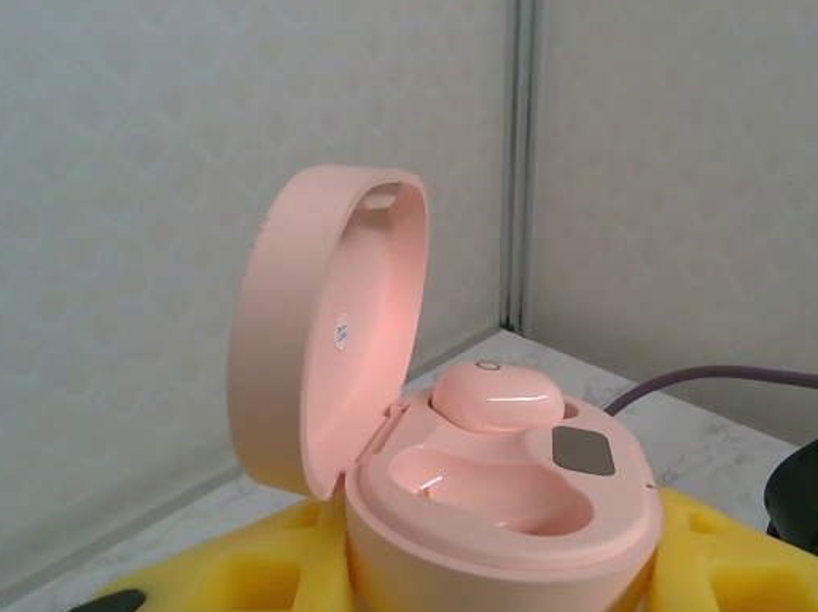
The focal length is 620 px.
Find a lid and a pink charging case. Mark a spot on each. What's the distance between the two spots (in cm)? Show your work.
Lid: pixel (306, 333), depth ≈ 6.9 cm
Pink charging case: pixel (444, 519), depth ≈ 7.2 cm
Offset in the image plane ≈ 2.6 cm
Depth offset = 7.2 − 6.9 = 0.3 cm
Distance = √(offset in the image plane² + depth offset²) = √(2.6² + 0.3²) = 2.6 cm
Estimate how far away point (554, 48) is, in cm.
81.1
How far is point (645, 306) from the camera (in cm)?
86.6
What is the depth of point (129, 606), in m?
0.063
